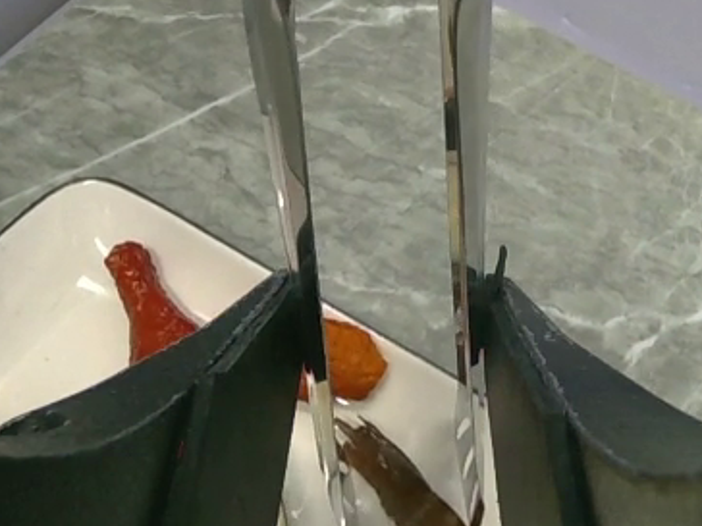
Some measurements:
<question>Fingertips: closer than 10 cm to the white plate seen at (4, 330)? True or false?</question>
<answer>False</answer>
